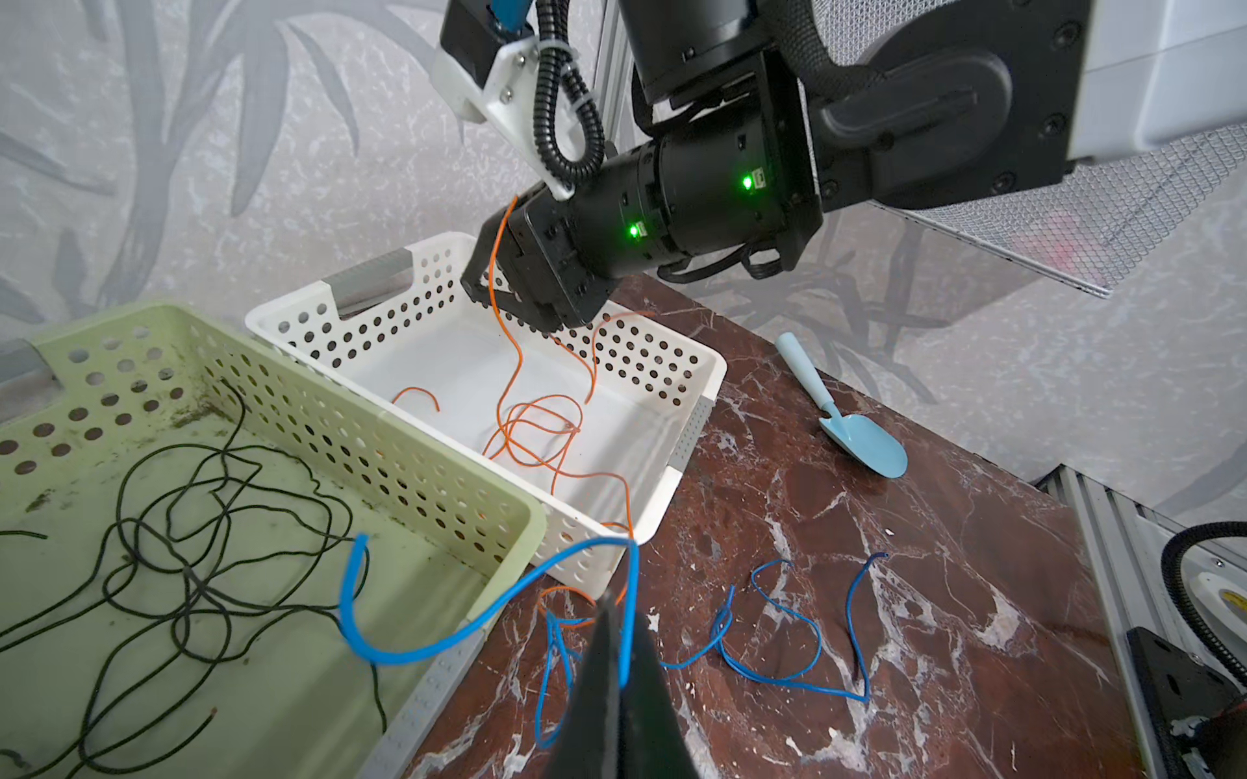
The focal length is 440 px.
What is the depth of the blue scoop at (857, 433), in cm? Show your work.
Actual size ≈ 18.0 cm
Edges: (781, 355), (900, 476)
Size in pixels = √((900 - 781)² + (476 - 355)²) = 170 px
Depth = focal length × actual size / size in pixels = 440 × 18.0 / 170 = 46.6 cm
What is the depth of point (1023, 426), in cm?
54.0
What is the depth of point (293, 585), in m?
0.25
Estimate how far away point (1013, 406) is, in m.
0.54
